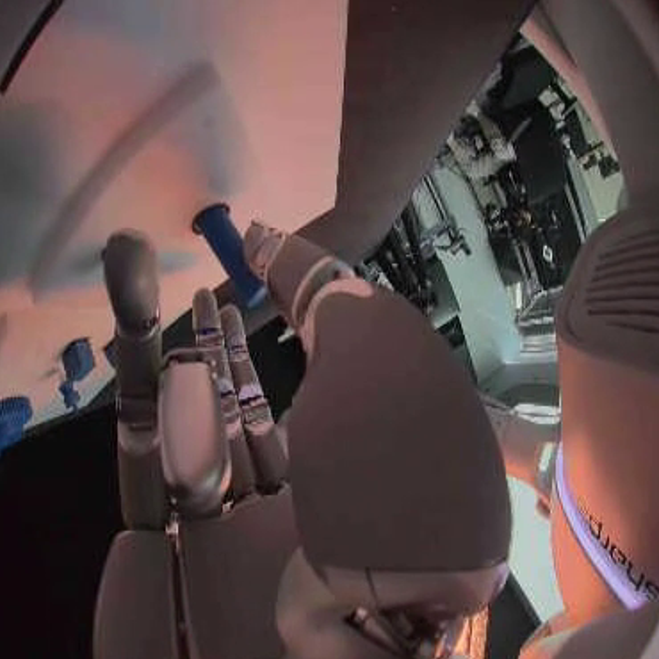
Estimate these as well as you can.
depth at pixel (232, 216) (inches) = 5.1
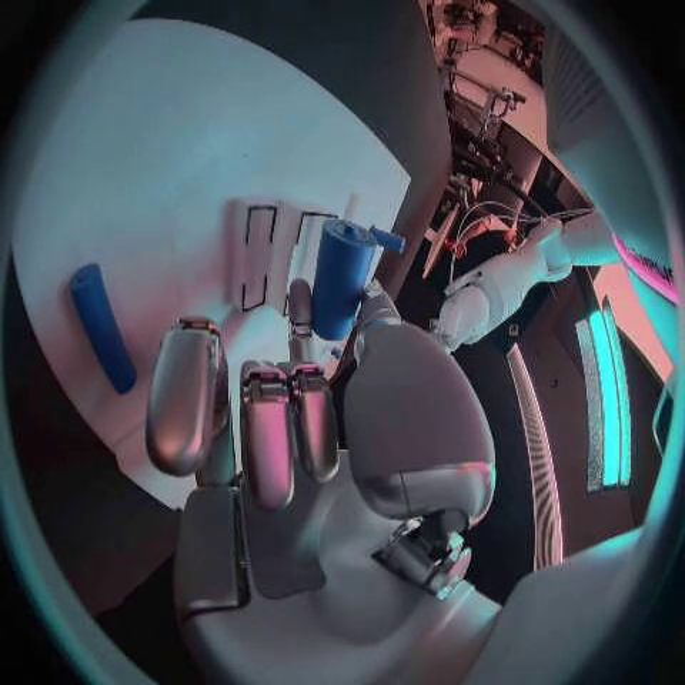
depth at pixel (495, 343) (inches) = 91.9
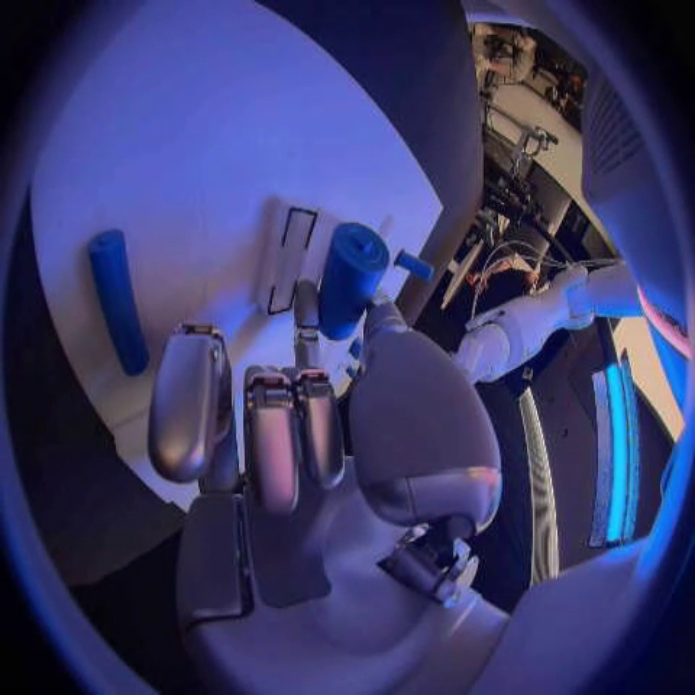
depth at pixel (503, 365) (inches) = 13.1
